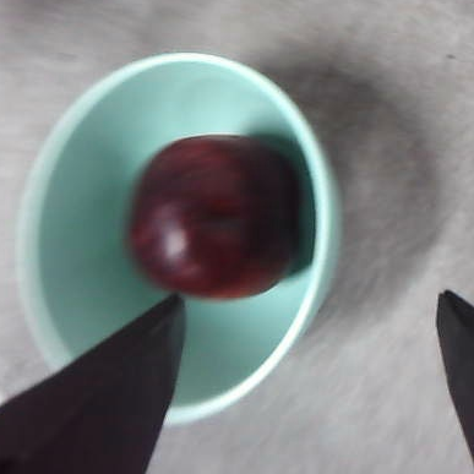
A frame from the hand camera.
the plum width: 6 cm.
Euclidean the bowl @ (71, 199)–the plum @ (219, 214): 6 cm.
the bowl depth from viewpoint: 20 cm.
